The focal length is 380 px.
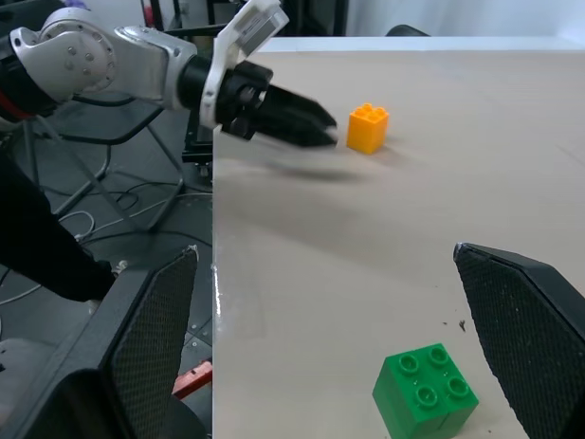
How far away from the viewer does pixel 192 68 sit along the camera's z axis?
12.28 inches

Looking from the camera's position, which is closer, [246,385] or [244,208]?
[246,385]

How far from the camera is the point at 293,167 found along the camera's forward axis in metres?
0.36

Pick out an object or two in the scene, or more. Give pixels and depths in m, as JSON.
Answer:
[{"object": "green cube", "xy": [426, 392], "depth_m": 0.167}]

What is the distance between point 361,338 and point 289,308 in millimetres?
48

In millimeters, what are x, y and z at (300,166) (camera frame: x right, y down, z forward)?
(7, -52, 365)

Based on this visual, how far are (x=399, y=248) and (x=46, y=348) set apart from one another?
1.090ft

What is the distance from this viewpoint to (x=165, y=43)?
30.7 cm

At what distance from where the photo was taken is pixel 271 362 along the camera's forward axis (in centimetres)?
21.0

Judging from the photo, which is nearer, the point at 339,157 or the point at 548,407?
the point at 548,407

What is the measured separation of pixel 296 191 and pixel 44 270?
0.82 meters

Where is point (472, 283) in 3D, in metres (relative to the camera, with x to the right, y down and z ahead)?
(0.045, 0.016, 0.094)

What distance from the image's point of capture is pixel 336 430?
0.18 meters

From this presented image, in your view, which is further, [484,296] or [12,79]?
[12,79]

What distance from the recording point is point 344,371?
0.675ft

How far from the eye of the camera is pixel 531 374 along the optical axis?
2.82 inches

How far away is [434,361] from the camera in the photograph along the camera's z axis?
17.3 cm
